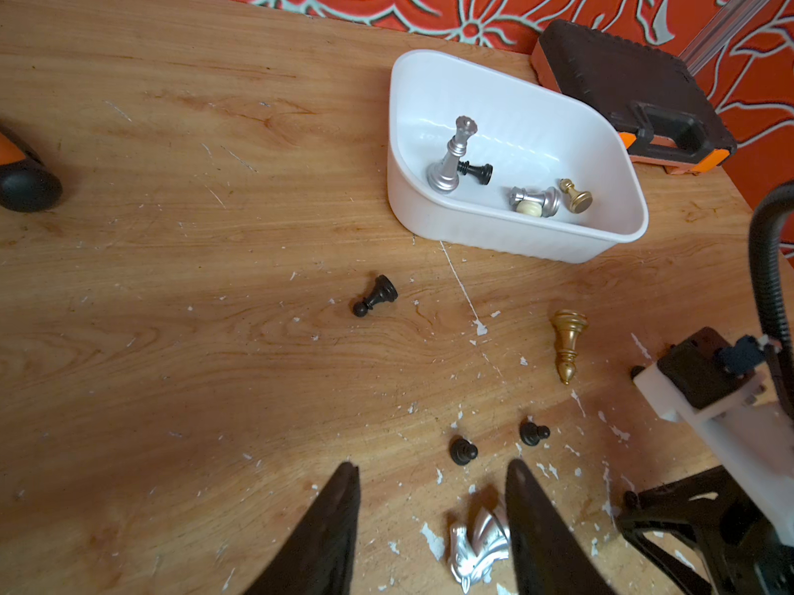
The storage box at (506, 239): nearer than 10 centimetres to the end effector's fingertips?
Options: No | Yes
No
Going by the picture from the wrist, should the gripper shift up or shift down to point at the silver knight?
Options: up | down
down
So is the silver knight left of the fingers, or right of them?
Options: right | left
right
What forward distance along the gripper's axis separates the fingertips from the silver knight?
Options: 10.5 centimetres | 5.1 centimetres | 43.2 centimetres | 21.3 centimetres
5.1 centimetres
